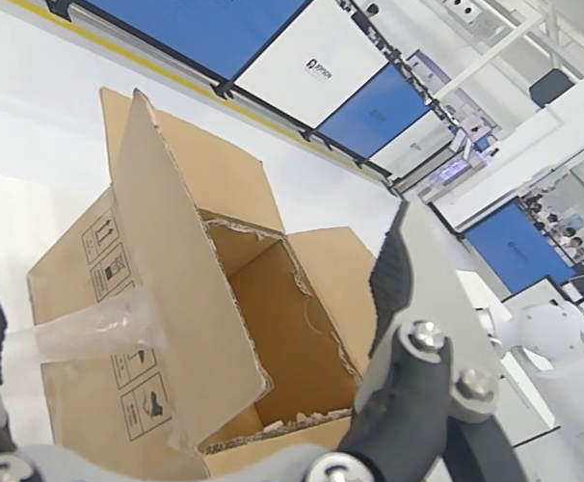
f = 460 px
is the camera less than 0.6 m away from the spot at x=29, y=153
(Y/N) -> N
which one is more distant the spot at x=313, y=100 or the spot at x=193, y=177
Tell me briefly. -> That's the spot at x=313, y=100.
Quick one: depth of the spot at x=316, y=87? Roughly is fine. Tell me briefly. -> Looks like 3.8 m.
